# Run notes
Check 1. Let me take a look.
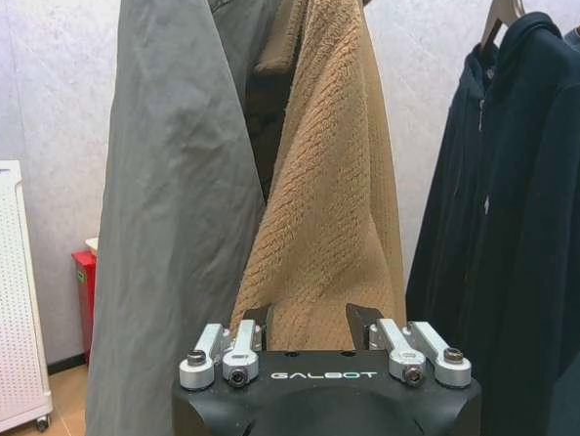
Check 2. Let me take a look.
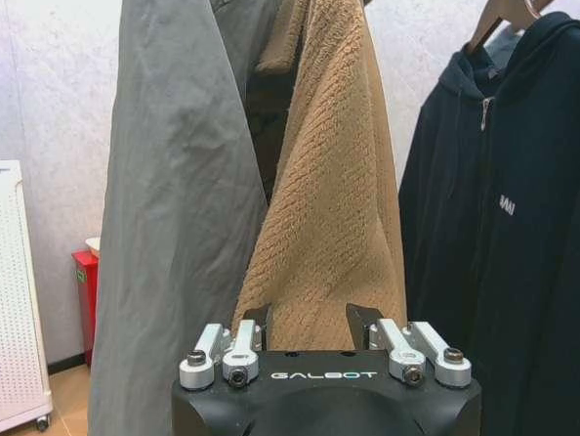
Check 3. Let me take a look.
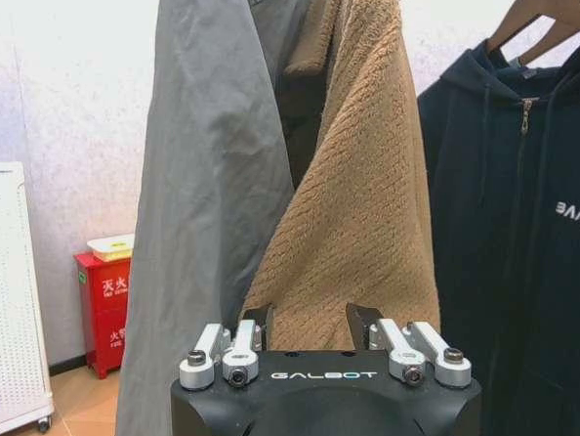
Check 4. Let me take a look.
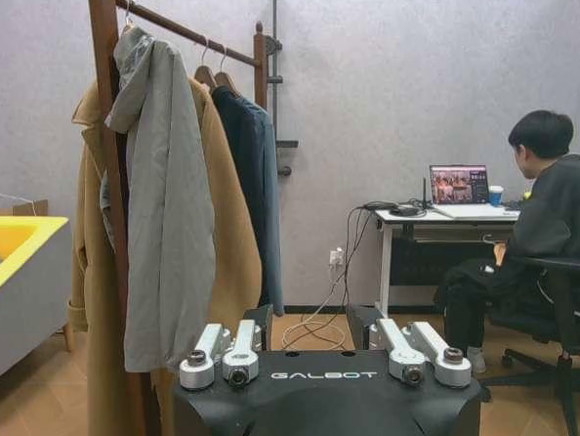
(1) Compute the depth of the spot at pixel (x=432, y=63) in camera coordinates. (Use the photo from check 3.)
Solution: The z-distance from the camera to the spot at pixel (x=432, y=63) is 186 cm.
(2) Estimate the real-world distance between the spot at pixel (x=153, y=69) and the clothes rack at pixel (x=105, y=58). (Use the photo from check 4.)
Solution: The real-world distance between the spot at pixel (x=153, y=69) and the clothes rack at pixel (x=105, y=58) is approximately 17 cm.
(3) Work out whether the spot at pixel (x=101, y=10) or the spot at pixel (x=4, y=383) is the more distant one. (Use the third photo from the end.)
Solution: Of the pair the spot at pixel (x=101, y=10) and the spot at pixel (x=4, y=383), the one farther out is the spot at pixel (x=101, y=10).
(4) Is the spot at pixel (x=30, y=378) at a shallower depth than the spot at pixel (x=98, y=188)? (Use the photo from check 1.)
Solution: yes
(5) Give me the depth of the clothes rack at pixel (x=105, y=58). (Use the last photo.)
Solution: Seen from the camera, the clothes rack at pixel (x=105, y=58) lies at a depth of 81 cm.
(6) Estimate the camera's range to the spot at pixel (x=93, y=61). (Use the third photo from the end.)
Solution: The z-distance from the camera to the spot at pixel (x=93, y=61) is 185 cm.
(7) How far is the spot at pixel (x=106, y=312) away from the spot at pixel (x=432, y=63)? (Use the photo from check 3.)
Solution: Measured point to point, the spot at pixel (x=106, y=312) and the spot at pixel (x=432, y=63) are 196 cm apart.
